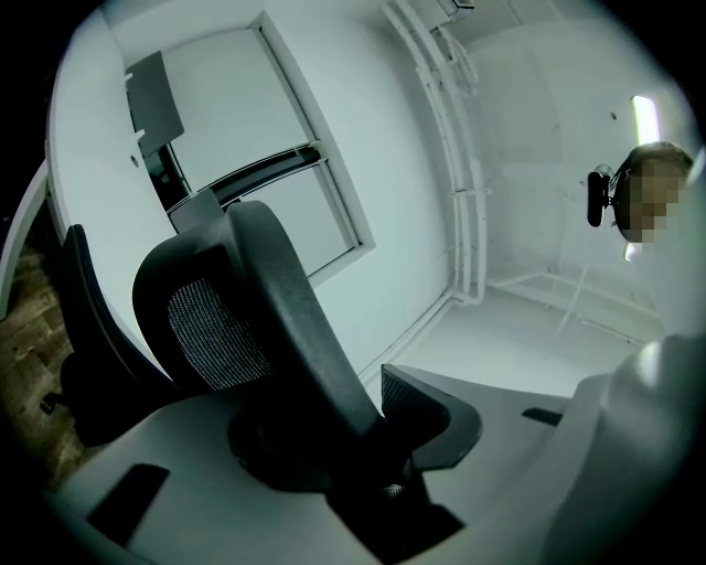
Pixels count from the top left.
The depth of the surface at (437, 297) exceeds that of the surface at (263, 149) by 117 cm.
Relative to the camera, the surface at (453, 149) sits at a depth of 106 cm.
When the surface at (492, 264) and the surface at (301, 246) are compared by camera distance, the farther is the surface at (492, 264).
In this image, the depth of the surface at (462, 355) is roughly 157 cm.
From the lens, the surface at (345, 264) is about 116 cm away.
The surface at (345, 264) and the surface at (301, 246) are 33 cm apart.
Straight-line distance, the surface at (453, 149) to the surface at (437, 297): 159 cm.
